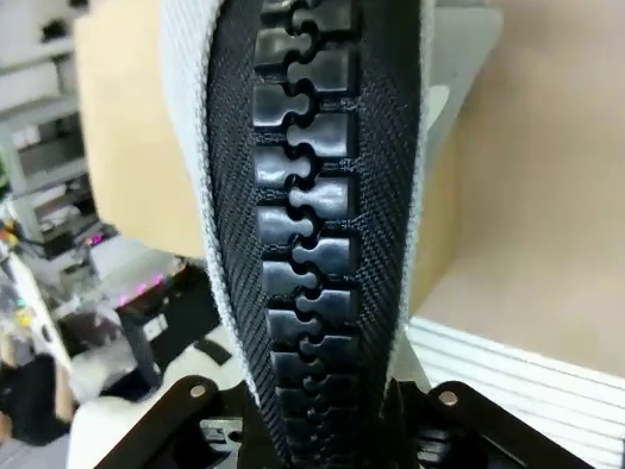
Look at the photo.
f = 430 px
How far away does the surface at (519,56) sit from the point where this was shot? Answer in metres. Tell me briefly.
The surface at (519,56) lies at roughly 0.241 m from the camera.
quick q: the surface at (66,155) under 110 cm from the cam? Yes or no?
no
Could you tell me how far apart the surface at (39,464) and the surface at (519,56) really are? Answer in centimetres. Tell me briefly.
The surface at (39,464) and the surface at (519,56) sit about 396.5 cm from each other.
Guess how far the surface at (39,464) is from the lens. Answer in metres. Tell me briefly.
The depth of the surface at (39,464) is 2.711 m.
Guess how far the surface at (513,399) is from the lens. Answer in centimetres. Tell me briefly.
The z-distance from the camera to the surface at (513,399) is 52.5 cm.
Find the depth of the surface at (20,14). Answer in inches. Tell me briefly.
Along the camera's viewing axis, the surface at (20,14) is 89.7 in out.
